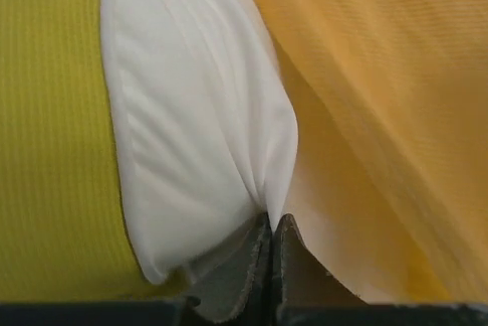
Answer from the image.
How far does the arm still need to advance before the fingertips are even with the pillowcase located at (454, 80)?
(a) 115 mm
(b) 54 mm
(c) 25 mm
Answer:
b
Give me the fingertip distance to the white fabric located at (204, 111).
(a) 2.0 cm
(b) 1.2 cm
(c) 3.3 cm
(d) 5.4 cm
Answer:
d
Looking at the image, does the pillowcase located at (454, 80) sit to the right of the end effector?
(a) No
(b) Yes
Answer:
b
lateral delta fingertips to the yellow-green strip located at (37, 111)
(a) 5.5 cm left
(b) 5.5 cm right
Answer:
a
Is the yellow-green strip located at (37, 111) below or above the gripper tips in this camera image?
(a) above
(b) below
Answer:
a
